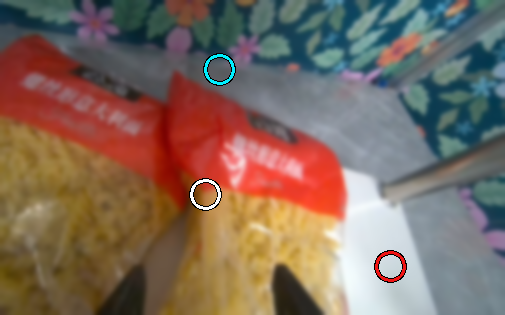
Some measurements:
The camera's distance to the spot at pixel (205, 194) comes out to 5.3 inches.
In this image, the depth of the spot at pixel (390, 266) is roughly 11.0 inches.
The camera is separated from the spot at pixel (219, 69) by 14.8 inches.
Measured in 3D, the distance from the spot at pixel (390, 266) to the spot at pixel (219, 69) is 13.0 inches.
